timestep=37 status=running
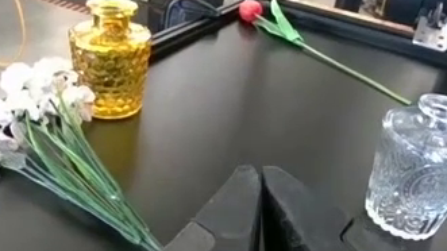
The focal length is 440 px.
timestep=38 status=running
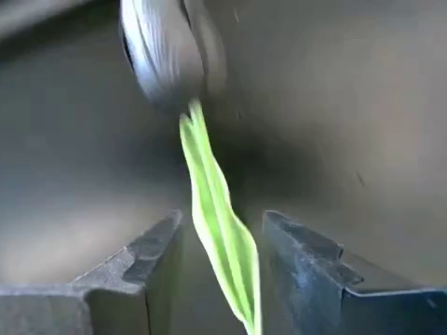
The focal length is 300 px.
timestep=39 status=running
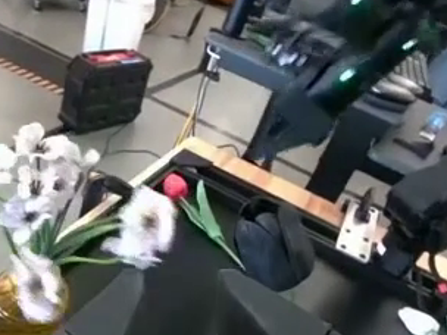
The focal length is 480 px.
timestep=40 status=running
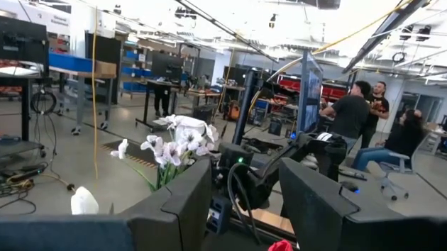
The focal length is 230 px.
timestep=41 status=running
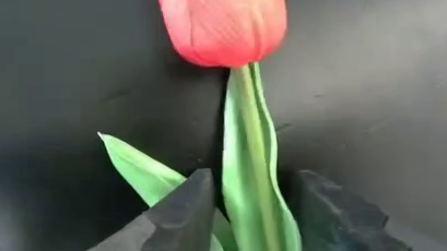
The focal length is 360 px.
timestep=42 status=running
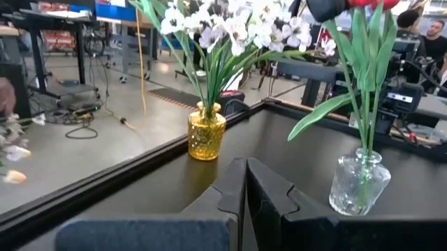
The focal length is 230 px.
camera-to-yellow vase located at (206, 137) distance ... 0.41 m
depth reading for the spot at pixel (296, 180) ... 0.41 m
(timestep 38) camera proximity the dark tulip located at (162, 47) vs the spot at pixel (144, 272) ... the spot at pixel (144, 272)
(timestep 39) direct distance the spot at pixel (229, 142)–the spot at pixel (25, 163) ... 2.82 m
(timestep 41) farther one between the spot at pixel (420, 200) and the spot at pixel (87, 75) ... the spot at pixel (420, 200)
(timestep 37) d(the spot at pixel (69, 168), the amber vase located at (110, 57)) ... 0.11 m
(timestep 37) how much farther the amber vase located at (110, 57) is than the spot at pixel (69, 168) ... 0.07 m
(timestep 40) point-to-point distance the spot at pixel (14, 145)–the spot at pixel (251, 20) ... 4.93 m
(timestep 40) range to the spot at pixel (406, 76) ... 5.13 m
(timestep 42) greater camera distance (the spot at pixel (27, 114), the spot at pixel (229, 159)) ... the spot at pixel (27, 114)
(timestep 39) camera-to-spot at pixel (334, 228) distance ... 0.81 m
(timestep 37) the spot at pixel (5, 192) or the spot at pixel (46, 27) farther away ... the spot at pixel (46, 27)
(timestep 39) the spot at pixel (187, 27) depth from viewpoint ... 4.94 m
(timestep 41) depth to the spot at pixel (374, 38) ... 0.11 m
